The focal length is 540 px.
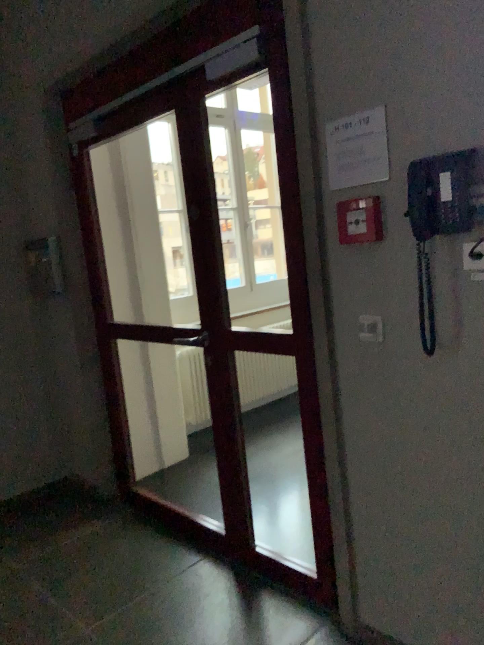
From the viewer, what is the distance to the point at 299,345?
1.94 meters

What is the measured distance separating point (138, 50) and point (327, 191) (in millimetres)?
1269

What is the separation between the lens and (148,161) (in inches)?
145

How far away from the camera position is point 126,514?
3.06m

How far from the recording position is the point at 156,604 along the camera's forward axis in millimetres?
2236

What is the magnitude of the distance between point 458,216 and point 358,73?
546 mm

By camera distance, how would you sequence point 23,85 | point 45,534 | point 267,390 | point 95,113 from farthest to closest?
point 267,390 > point 23,85 > point 45,534 > point 95,113

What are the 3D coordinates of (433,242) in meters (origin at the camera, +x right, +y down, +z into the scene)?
(0.54, -0.21, 1.51)

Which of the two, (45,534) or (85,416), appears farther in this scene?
(85,416)

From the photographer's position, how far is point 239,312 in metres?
4.65

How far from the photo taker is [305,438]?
1936 millimetres

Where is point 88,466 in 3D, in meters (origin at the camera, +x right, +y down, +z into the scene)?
(-0.98, 0.97, 3.45)

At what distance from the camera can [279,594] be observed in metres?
2.20

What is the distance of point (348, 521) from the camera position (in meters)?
1.93

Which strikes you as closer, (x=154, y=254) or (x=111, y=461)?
(x=111, y=461)

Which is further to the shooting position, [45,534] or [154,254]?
[154,254]

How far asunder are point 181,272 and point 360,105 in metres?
3.12

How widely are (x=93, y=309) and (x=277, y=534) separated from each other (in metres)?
1.57

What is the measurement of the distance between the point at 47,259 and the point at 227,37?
1.88m

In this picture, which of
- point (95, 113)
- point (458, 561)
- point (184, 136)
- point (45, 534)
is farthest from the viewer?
point (45, 534)

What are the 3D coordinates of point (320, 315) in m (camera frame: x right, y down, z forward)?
(0.27, 0.00, 1.82)

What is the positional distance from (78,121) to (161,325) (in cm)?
143

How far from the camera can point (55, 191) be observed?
311 centimetres
